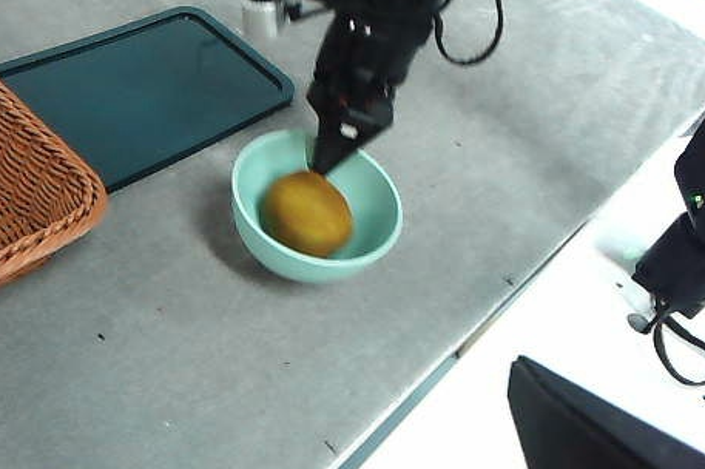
Query: Sighting down the gripper, is the mint-teal bowl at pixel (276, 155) within 0.047 meters of that line?
Result: no
Query: What's the approach-axis offset to the mint-teal bowl from the fingertips (m)?
Result: around 0.400 meters
